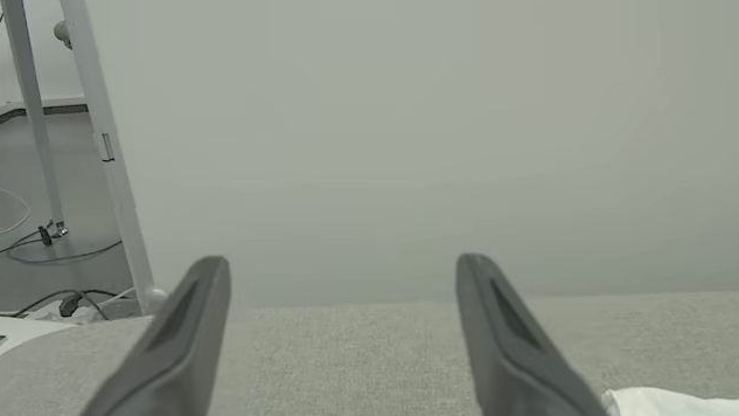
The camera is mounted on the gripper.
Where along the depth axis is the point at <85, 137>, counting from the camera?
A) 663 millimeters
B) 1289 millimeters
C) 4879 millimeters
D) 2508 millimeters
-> D
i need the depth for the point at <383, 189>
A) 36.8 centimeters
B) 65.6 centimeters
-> B
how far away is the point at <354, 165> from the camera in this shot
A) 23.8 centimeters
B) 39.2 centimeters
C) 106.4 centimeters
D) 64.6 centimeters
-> D
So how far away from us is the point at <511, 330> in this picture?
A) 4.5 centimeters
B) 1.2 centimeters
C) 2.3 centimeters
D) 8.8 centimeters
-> D
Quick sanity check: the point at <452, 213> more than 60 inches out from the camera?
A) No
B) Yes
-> A
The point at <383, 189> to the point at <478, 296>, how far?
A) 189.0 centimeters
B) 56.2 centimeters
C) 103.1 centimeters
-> B
